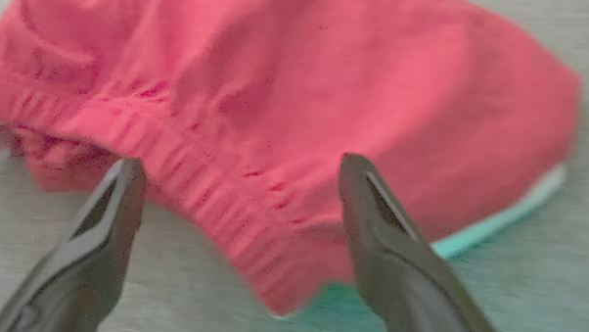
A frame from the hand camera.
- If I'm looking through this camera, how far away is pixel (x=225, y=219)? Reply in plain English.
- The range from the camera to pixel (x=225, y=219) is 13.2 centimeters.
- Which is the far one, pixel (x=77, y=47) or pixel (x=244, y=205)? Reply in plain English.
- From the camera's viewpoint, the farther of pixel (x=77, y=47) and pixel (x=244, y=205) is pixel (x=77, y=47).
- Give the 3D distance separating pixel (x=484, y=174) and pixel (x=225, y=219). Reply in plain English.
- Measured in 3D, the distance from pixel (x=484, y=174) to pixel (x=225, y=219) is 7.5 centimeters.
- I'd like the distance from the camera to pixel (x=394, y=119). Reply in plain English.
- The camera sees pixel (x=394, y=119) at a depth of 14.5 centimeters.
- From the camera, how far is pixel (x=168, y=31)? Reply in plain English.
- Judging by eye, pixel (x=168, y=31) is 15.9 centimeters from the camera.
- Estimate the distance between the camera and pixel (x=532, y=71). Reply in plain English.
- The distance from the camera to pixel (x=532, y=71) is 16.5 centimeters.
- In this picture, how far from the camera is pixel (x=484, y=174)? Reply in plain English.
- The depth of pixel (x=484, y=174) is 14.6 centimeters.
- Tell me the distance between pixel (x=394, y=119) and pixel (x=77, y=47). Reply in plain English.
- Between pixel (x=394, y=119) and pixel (x=77, y=47), the distance is 11.0 centimeters.
